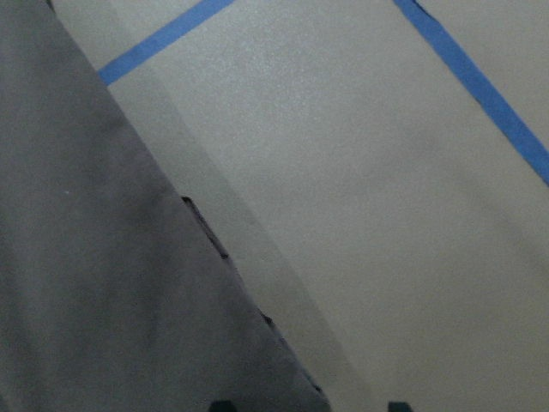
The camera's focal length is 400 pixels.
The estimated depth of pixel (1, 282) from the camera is 17.5 cm.
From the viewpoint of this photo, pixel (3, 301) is 17.4 cm away.
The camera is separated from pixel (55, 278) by 17.0 cm.
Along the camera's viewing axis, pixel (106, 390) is 16.3 cm out.
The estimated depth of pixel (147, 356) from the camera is 16.2 cm.
